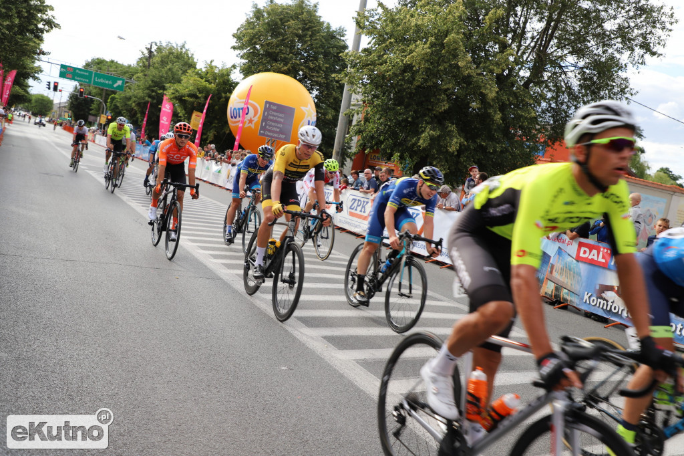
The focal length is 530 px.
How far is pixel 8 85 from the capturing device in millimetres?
48625

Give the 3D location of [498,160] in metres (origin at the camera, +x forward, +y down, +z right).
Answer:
(22.69, -2.87, 6.69)

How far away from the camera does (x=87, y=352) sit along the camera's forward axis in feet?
13.5

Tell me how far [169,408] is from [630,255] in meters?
2.81

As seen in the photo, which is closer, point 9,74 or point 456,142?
point 456,142

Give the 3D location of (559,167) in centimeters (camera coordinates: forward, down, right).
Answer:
(242, -28, 99)

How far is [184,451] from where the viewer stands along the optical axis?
2.92 meters

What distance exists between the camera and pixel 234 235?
10398 mm

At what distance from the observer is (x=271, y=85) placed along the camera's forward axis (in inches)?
1160

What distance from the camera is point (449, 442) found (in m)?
2.60

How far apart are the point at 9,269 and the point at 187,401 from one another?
3.78 metres

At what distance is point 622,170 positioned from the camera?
223 centimetres

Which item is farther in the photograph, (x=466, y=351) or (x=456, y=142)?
(x=456, y=142)

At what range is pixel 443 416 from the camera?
2627 mm

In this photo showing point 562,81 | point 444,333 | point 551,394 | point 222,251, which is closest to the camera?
point 551,394

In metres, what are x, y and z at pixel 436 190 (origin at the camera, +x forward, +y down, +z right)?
(6.39, -0.45, 1.14)

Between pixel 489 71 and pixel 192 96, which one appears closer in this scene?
pixel 489 71

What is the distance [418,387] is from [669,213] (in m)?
33.4

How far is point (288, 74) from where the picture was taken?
141 feet

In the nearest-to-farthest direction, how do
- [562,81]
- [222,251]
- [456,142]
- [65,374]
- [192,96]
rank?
[65,374] → [222,251] → [456,142] → [562,81] → [192,96]

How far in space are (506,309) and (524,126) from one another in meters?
22.1

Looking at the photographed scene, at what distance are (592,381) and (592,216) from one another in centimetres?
83

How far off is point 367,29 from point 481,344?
2192 centimetres
